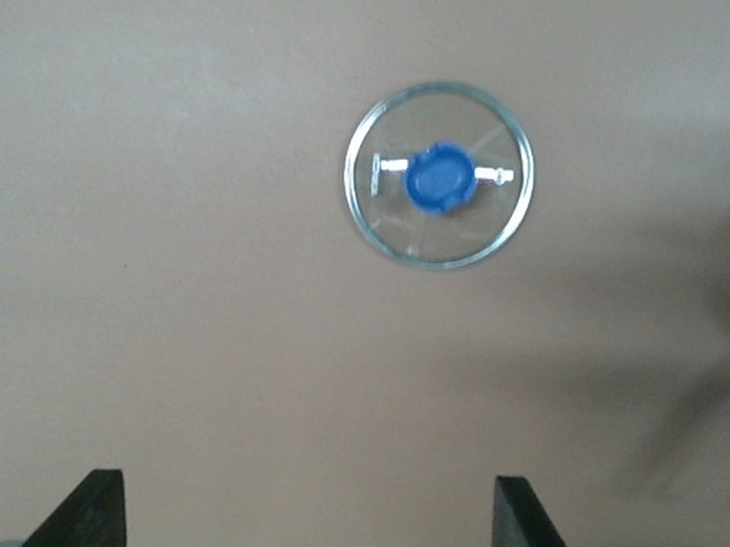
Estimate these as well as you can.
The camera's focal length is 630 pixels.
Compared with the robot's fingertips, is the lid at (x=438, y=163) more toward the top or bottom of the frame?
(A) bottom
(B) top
B
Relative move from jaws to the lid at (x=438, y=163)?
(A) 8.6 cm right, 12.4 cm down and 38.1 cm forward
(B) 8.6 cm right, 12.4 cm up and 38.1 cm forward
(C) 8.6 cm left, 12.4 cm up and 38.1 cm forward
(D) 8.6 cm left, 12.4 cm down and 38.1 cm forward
B
